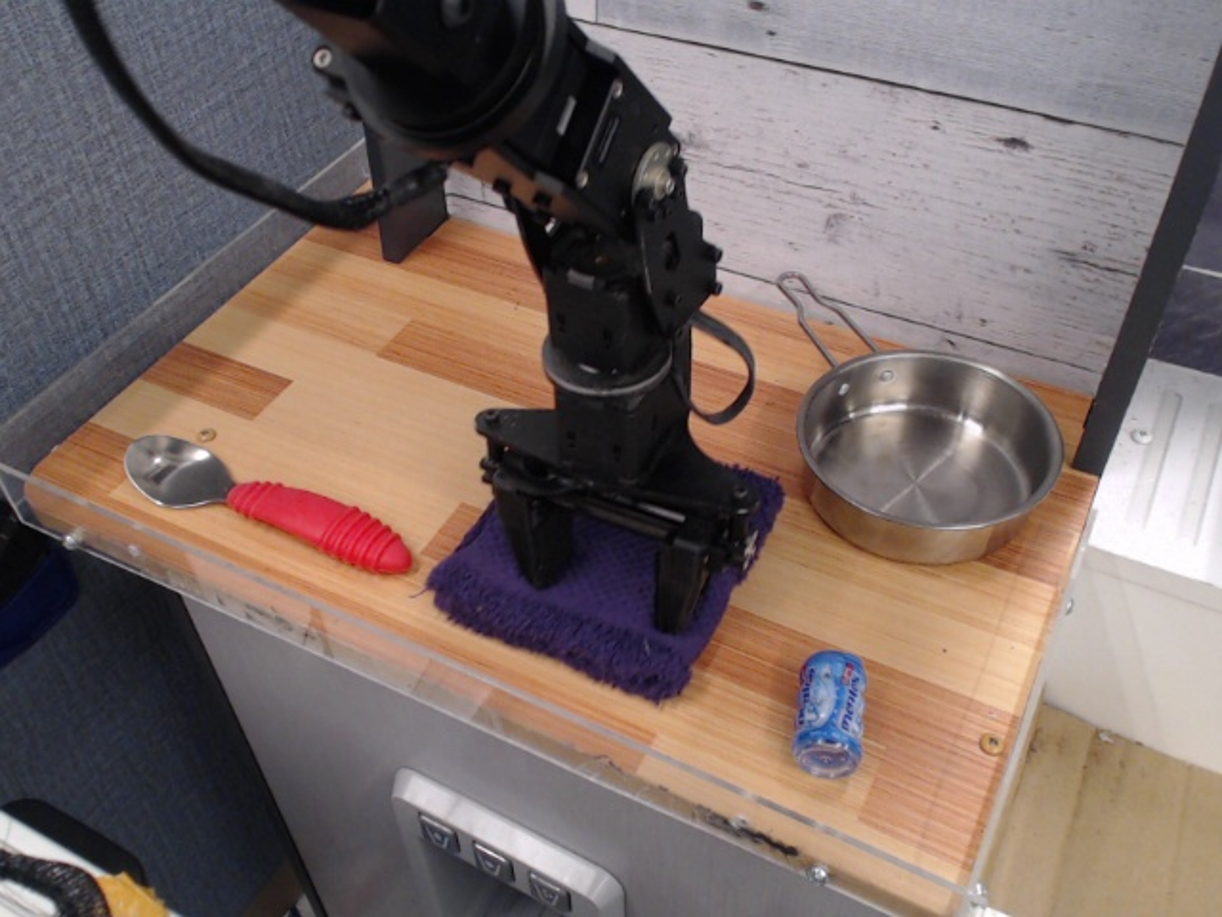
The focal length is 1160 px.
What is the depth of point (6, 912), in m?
0.260
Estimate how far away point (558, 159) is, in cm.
27.0
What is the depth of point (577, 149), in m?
0.269
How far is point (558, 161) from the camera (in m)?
0.270
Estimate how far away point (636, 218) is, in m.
0.297
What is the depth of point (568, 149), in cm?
27.0
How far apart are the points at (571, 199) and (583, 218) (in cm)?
1.8
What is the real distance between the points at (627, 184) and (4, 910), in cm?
22.0
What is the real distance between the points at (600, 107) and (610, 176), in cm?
1.7
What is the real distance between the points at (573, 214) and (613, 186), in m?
0.013
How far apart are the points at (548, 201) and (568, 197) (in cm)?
1.5
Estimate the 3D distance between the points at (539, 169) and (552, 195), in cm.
1.3
